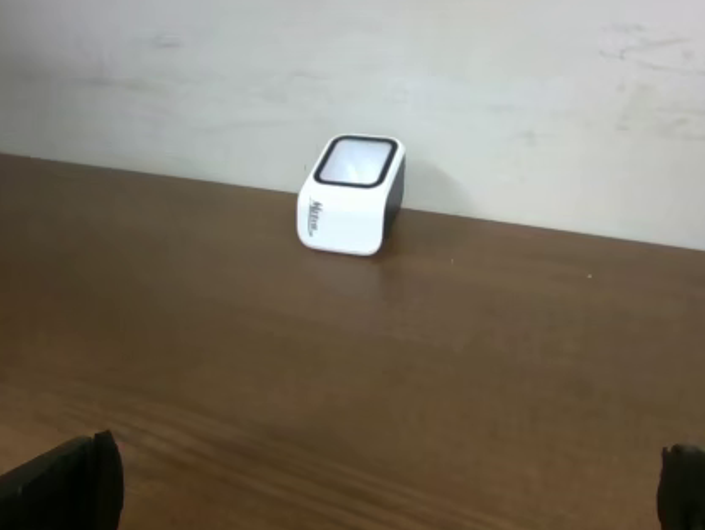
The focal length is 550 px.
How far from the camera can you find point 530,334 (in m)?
0.427

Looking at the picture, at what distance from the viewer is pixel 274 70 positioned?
2.135ft

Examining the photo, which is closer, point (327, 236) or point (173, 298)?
point (173, 298)

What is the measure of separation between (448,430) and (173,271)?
318 mm

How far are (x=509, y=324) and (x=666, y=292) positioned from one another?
16.2cm

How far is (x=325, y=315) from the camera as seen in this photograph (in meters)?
0.461

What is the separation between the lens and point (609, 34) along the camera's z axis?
1.634 feet

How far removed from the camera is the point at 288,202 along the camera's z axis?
0.685 metres

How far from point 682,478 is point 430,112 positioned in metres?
0.554

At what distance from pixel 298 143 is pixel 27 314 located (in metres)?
0.352

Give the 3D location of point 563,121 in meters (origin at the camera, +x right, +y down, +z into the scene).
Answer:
(0.215, -0.146, 0.548)

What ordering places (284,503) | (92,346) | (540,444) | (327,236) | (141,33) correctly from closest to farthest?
1. (284,503)
2. (540,444)
3. (92,346)
4. (327,236)
5. (141,33)

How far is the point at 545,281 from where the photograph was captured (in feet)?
1.642

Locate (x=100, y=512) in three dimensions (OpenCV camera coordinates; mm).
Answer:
(-43, 43, 96)

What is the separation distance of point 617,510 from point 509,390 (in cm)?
10.4

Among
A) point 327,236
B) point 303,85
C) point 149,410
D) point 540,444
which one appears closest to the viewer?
point 540,444

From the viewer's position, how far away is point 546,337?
42.2 cm

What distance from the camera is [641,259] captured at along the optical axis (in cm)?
53.2

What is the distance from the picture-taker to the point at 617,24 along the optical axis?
491 mm

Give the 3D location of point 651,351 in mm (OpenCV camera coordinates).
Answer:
(226, 65, 403)

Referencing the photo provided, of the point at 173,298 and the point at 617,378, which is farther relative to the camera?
the point at 173,298

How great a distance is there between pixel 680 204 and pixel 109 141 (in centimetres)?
73.6

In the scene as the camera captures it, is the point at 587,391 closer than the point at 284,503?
No
